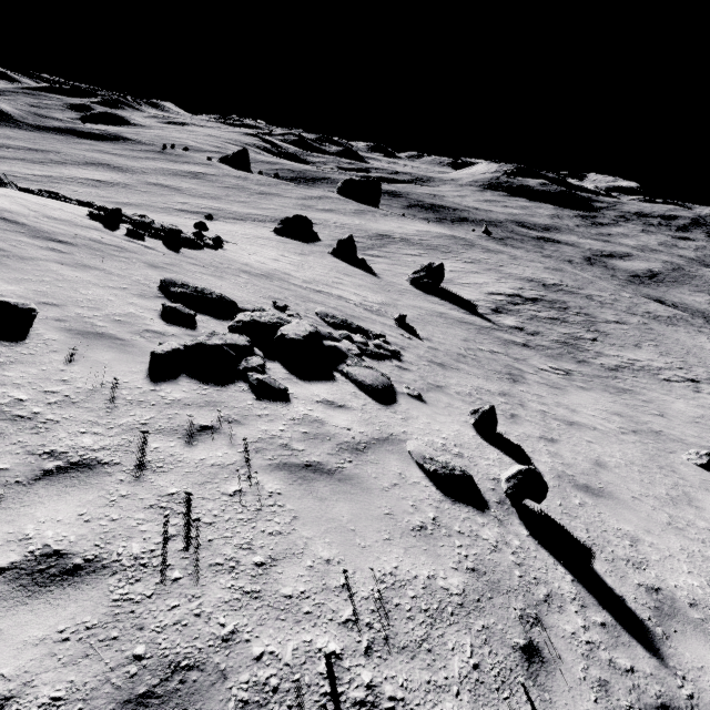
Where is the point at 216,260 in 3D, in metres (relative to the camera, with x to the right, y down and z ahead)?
(-5.75, -3.95, 14.77)

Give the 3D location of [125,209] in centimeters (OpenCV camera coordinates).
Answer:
(-2428, -1546, 3762)

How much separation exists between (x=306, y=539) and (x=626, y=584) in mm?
4522

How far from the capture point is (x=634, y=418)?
44.8 ft

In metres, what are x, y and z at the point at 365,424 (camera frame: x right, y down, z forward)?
(0.18, 1.18, 6.07)

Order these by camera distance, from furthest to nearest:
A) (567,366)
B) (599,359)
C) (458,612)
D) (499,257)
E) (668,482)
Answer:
(499,257)
(599,359)
(567,366)
(668,482)
(458,612)

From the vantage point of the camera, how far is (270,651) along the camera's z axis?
8.22 ft

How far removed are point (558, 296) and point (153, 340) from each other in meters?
37.1

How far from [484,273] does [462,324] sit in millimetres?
20196

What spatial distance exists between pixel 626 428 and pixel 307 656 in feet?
45.3

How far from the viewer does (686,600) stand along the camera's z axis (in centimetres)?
487

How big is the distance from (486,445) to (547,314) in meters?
25.1

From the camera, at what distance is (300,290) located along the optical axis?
1515 centimetres

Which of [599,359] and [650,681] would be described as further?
[599,359]

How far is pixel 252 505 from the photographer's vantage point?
3.61 meters

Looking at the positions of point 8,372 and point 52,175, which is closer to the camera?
point 8,372

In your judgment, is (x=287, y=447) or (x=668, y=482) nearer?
(x=287, y=447)

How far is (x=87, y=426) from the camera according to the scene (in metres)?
3.87

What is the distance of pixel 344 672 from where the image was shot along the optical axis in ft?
8.43

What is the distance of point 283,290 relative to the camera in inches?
548

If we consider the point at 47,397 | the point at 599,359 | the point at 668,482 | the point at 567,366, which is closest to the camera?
the point at 47,397

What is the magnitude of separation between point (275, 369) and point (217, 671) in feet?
16.1

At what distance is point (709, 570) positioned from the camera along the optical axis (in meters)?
5.75
